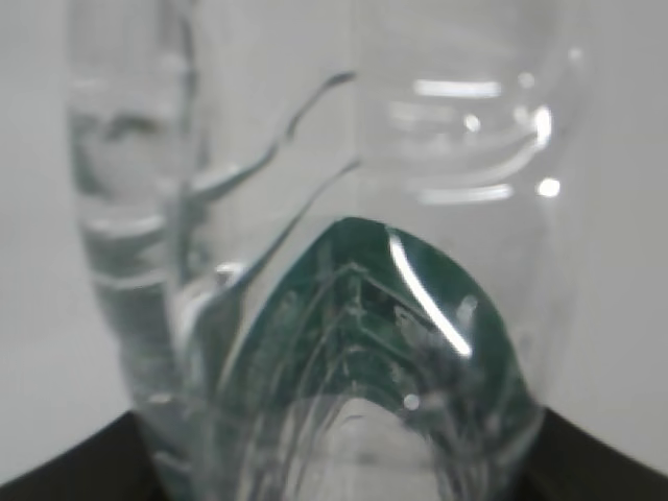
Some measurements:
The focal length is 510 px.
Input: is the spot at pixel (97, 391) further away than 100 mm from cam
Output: yep
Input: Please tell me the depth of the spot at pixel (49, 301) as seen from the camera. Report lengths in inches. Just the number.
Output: 12.6
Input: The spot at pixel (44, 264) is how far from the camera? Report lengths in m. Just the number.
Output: 0.311
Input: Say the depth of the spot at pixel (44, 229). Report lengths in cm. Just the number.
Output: 30.4
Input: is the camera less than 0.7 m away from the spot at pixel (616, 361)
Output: yep
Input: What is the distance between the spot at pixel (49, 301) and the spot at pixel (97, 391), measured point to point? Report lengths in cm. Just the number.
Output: 7.0
